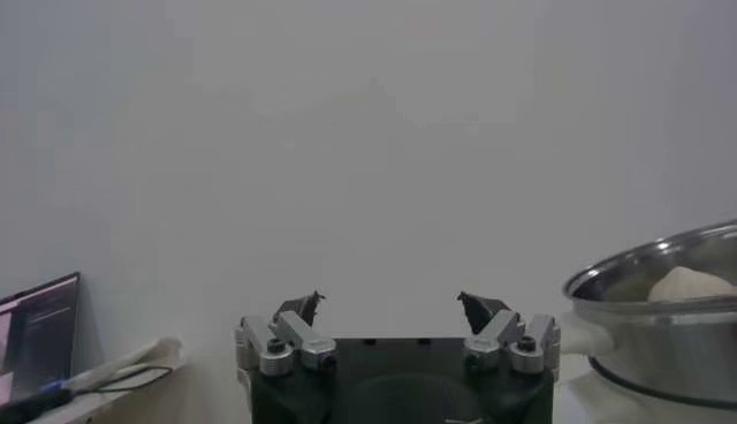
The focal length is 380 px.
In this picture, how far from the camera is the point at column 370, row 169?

0.661 m.

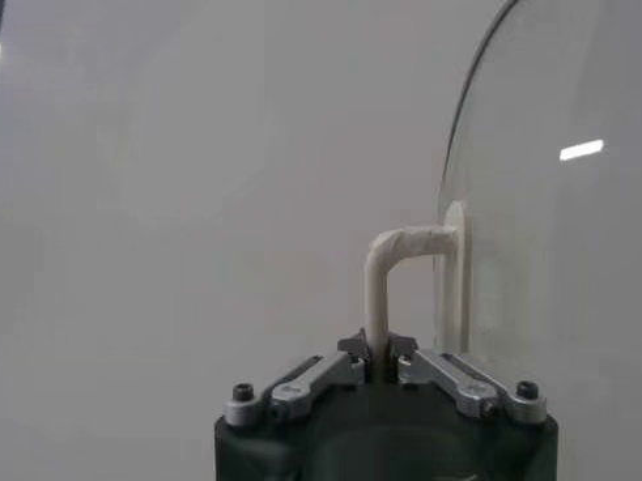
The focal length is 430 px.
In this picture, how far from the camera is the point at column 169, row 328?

0.607 m.

